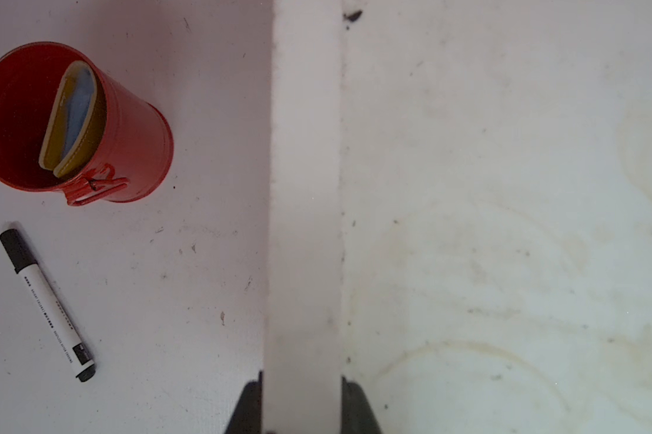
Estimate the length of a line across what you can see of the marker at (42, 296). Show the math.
True size: about 14.9 cm
Opposite edges: (5, 230), (89, 378)
Size in pixels = sqrt((89 - 5)^2 + (378 - 230)^2) = 170 px
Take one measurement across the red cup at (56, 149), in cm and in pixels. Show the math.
True size: about 8.8 cm
Opposite edges: (27, 190), (110, 77)
Size in pixels = sqrt((110 - 27)^2 + (190 - 77)^2) = 140 px
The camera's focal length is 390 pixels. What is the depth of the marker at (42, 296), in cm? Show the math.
Distance = focal length * true size / size in pixels = 390 * 14.9 / 170 = 34.2 cm
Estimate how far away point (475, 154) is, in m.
0.111
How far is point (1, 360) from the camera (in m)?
0.359
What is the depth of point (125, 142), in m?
0.282
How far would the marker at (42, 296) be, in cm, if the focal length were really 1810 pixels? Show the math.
Distance = focal length * true size / size in pixels = 1810 * 14.9 / 170 = 158.6 cm
